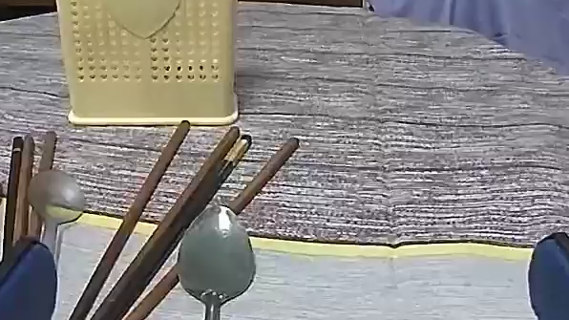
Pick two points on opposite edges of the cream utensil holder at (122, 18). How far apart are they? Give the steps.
Real size ≈ 13.2 cm
Edges: (58, 18), (234, 18)
Size in pixels = 234 - 58 = 176 px
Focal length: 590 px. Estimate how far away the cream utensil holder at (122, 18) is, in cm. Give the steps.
Distance from the camera = focal length · real size / size in pixels = 590 · 13.2 / 176 = 44.2 cm
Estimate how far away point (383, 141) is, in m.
0.427
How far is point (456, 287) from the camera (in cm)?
26.7
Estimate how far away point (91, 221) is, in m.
0.317
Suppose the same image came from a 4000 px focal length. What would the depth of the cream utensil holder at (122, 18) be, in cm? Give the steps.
Distance from the camera = focal length · real size / size in pixels = 4000 · 13.2 / 176 = 300.0 cm
